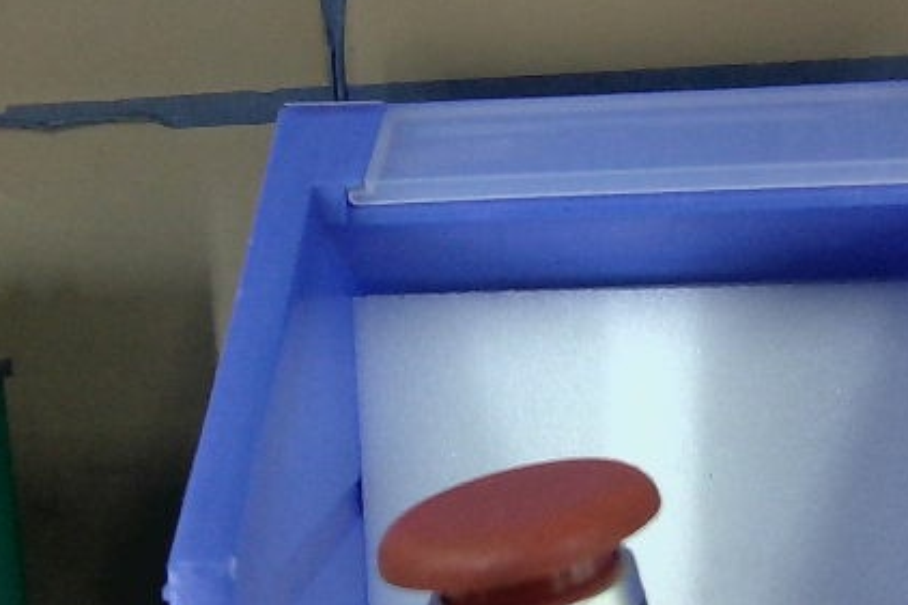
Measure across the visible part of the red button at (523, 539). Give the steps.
Real size ≈ 4.0 cm
Opposite edges: (379, 565), (650, 518)
Size in pixels = √((650 - 379)² + (565 - 518)²) = 275 px
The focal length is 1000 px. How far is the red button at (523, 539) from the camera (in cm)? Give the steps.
Depth = focal length × real size / size in pixels = 1000 × 4.0 / 275 = 14.5 cm
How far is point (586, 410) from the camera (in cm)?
28.1
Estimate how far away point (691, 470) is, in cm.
28.2
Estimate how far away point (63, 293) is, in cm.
31.6
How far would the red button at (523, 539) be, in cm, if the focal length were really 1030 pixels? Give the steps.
Depth = focal length × real size / size in pixels = 1030 × 4.0 / 275 = 15.0 cm
